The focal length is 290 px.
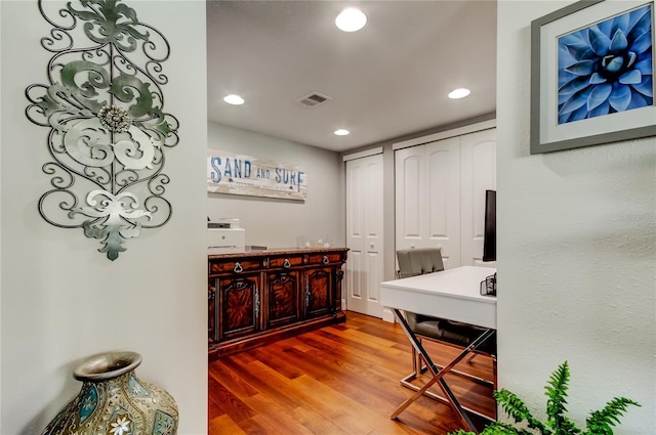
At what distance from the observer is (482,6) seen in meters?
1.50

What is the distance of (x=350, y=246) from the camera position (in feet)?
14.2

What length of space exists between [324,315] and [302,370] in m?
1.18

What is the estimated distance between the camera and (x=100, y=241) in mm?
1040

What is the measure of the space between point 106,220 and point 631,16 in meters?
1.88

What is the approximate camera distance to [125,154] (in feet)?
3.57

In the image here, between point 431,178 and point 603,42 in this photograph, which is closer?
point 603,42

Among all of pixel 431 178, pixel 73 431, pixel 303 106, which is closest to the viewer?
pixel 73 431

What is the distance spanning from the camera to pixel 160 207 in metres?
1.17

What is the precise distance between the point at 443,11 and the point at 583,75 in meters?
0.83

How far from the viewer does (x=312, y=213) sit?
13.5ft

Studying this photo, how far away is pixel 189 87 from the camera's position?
1.27 metres

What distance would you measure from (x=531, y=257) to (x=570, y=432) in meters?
0.55

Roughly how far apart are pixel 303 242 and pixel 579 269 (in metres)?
3.09

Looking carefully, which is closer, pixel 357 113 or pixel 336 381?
pixel 336 381

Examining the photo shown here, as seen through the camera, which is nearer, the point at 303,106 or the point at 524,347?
the point at 524,347

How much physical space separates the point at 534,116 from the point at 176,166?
56.0 inches

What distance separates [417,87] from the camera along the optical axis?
238 cm

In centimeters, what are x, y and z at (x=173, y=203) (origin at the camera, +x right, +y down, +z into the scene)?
(-63, -6, 121)

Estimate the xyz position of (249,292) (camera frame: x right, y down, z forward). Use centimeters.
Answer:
(-77, 74, 291)

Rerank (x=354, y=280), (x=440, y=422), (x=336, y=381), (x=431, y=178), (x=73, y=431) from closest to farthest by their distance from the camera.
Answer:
(x=73, y=431), (x=440, y=422), (x=336, y=381), (x=431, y=178), (x=354, y=280)

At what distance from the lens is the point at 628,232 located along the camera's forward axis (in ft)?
3.14

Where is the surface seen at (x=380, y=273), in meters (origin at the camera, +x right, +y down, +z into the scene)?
(0.70, 0.75, 3.90)
